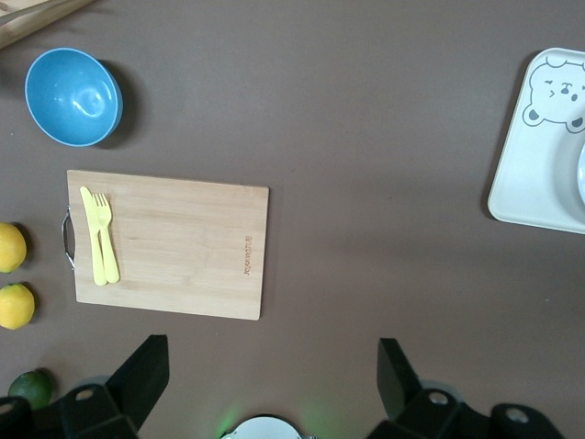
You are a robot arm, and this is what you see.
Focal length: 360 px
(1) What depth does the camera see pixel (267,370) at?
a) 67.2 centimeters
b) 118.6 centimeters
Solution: a) 67.2 centimeters
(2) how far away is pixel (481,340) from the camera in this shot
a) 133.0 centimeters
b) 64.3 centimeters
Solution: b) 64.3 centimeters
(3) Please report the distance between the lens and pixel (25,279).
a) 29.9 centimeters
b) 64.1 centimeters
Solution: b) 64.1 centimeters
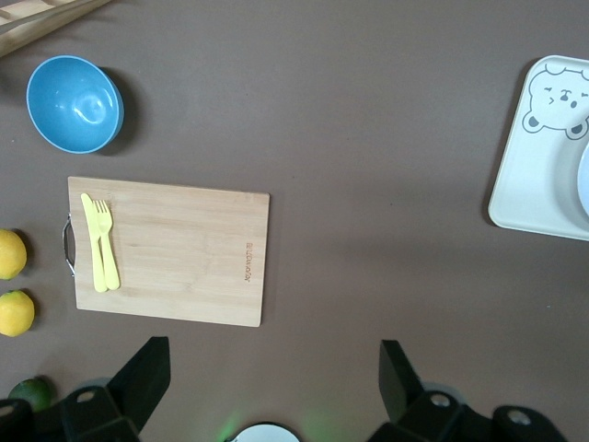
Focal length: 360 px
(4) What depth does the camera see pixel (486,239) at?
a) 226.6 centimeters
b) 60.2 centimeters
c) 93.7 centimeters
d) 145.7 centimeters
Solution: b) 60.2 centimeters
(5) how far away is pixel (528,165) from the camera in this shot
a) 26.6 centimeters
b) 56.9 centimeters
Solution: b) 56.9 centimeters
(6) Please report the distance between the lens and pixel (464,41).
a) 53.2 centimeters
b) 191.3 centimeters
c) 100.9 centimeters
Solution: a) 53.2 centimeters
